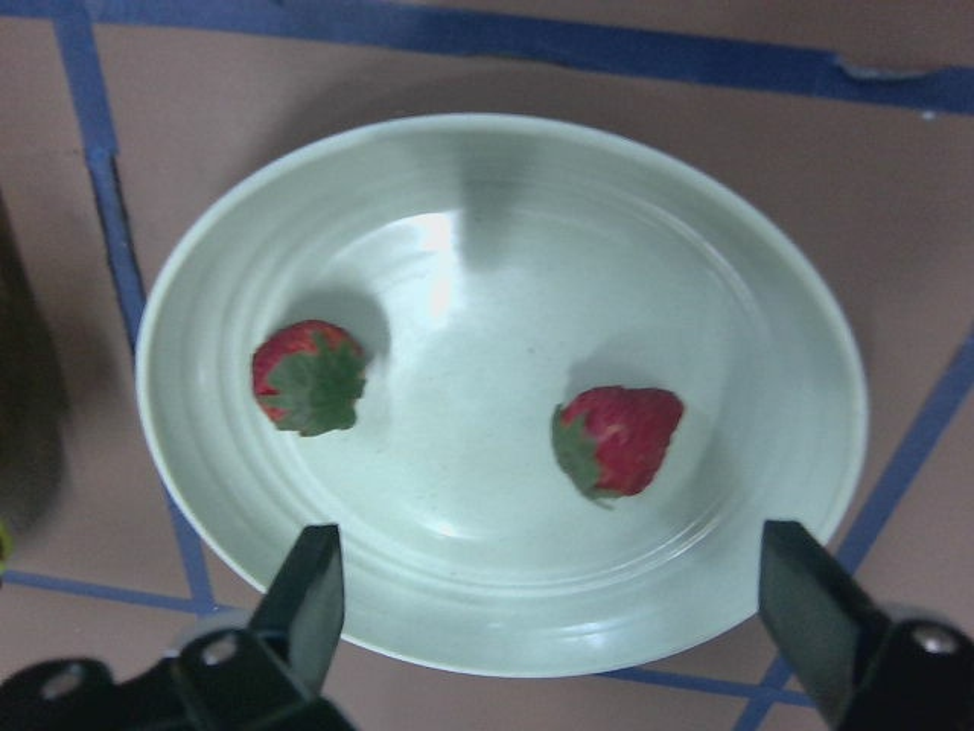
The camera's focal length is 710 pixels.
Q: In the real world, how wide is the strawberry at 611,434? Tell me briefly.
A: 1.3 in wide.
